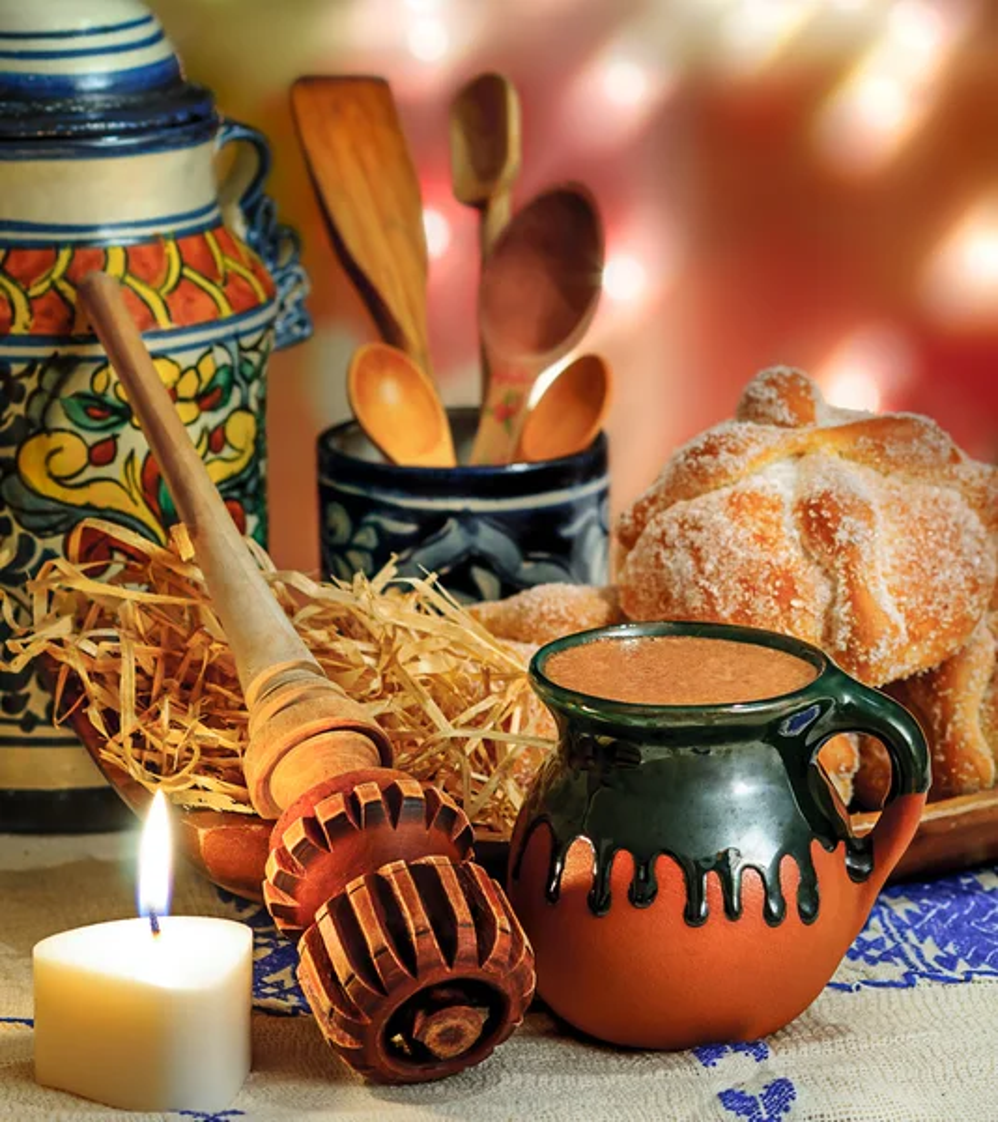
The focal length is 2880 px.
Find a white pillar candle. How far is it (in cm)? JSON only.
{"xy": [146, 999], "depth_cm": 68.4}
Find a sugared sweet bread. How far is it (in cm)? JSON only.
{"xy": [548, 612], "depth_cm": 85.2}
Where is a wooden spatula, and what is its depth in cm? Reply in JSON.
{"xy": [370, 197], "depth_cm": 96.6}
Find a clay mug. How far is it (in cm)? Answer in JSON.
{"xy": [703, 851], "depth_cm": 70.1}
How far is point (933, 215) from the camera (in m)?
1.043
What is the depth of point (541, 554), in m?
0.917
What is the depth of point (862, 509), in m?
0.805
